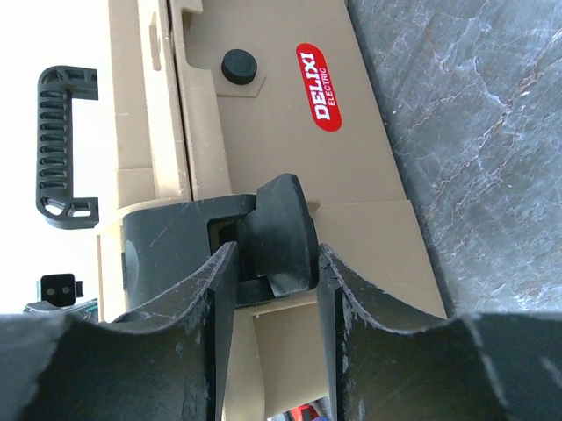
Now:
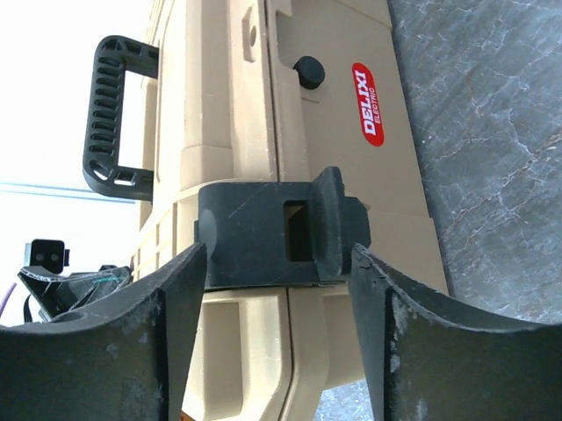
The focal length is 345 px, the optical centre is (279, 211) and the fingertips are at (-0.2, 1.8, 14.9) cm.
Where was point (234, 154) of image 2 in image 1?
[154, 173]
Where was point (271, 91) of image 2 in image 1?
[179, 99]
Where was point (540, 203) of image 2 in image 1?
[521, 162]
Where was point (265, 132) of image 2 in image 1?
[174, 146]
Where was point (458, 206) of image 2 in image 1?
[438, 178]
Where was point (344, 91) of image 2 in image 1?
[288, 78]
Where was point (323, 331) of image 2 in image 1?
[254, 356]
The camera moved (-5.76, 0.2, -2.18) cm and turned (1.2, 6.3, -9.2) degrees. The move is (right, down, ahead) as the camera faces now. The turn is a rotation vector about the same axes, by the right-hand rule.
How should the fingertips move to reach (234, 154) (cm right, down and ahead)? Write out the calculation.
Match in image 1: (154, 173)
Lens distortion: small
With the camera's turn undone = (154, 173) rotated by (-1.2, -6.3, 9.2) degrees = (117, 155)
Parallax in x = 117 - 234 = -117 px
Pixels from centre = 117 - 279 = -162 px
Depth = (focal length · move right - pixels from centre · move ahead) / parallax = (345 · (-5.76) - (-162) · (-2.18)) / (-117) = (-1987.2 - 353.16) / (-117) = -2340.36 / (-117) = 20.0 cm
Right of the camera = (x - centre x) · depth / focal length = (234 - 279) · 20.0 / 345 = -2.6 cm
Down from the camera = (y - centre y) · depth / focal length = (154 - 211) · 20.0 / 345 = -3.3 cm
Offset = (right, down, depth) - fingertips = (-2.6, -3.3, 20.0) - (-0.2, 1.8, 14.9) = (-2.4, -5.1, 5.1) cm
Between the fingers? no
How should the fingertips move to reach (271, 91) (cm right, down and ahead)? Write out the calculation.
Match in image 1: (179, 99)
Lens distortion: small
With the camera's turn undone = (179, 99) rotated by (-1.2, -6.3, 9.2) degrees = (157, 85)
Parallax in x = 157 - 271 = -114 px
Pixels from centre = 157 - 279 = -122 px
Depth = (focal length · move right - pixels from centre · move ahead) / parallax = (345 · (-5.76) - (-122) · (-2.18)) / (-114) = (-1987.2 - 265.96) / (-114) = -2253.16 / (-114) = 19.8 cm
Right of the camera = (x - centre x) · depth / focal length = (271 - 279) · 19.8 / 345 = -0.5 cm
Down from the camera = (y - centre y) · depth / focal length = (91 - 211) · 19.8 / 345 = -6.9 cm
Offset = (right, down, depth) - fingertips = (-0.5, -6.9, 19.8) - (-0.2, 1.8, 14.9) = (-0.3, -8.7, 4.9) cm
Between the fingers? no
